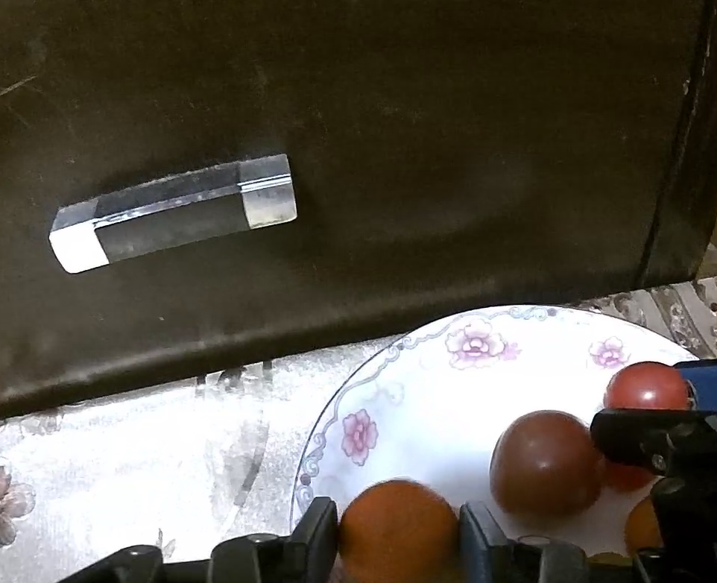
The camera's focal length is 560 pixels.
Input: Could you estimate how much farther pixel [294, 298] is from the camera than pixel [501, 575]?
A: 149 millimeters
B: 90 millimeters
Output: A
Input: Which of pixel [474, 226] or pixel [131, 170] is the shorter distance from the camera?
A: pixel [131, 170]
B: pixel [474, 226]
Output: A
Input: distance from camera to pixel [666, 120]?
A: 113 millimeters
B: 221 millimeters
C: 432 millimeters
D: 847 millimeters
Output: B
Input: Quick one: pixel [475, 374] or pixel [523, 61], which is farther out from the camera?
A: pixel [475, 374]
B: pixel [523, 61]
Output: A
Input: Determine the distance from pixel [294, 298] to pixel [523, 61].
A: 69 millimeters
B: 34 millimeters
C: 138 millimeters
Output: C
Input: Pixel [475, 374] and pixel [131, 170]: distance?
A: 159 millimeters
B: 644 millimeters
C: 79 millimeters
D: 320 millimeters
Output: A
